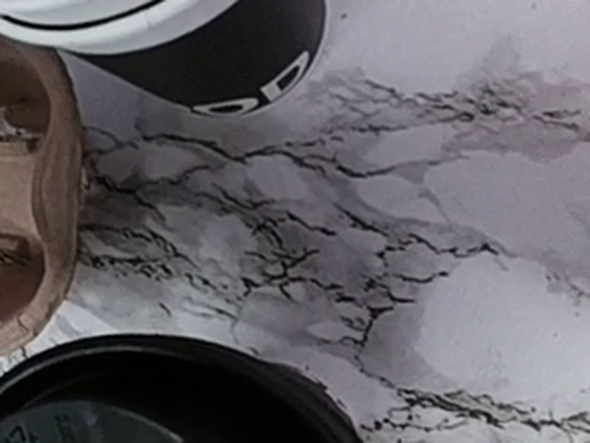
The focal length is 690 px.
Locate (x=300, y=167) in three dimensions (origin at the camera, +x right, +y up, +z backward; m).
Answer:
(0.002, 0.017, -0.224)

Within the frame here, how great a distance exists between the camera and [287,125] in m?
0.23

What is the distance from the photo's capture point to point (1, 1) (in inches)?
4.14

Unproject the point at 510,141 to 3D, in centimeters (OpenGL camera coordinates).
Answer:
(6.9, 2.5, -21.4)

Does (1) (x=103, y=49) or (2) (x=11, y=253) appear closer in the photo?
(1) (x=103, y=49)

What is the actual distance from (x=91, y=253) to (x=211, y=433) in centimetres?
14.6

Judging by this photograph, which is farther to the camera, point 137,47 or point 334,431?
point 137,47

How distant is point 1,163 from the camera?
24.0 cm

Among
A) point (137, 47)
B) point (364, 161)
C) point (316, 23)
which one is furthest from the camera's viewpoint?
point (364, 161)

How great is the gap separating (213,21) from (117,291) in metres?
0.12

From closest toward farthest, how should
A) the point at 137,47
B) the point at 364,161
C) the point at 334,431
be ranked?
the point at 334,431 → the point at 137,47 → the point at 364,161

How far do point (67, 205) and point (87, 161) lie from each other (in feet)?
0.18

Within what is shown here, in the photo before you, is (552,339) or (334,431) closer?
(334,431)

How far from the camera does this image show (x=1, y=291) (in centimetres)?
20.8

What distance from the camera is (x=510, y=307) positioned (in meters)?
0.21

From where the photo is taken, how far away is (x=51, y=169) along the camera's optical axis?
7.37 inches

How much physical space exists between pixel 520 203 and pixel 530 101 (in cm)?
3.3

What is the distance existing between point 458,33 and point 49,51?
131 millimetres

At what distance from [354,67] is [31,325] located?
0.13 m

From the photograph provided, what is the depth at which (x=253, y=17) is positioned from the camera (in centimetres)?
14.9

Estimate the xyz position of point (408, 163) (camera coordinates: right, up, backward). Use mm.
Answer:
(36, 18, -218)

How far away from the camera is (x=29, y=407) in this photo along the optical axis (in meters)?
0.10

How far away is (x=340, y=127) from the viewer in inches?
8.79
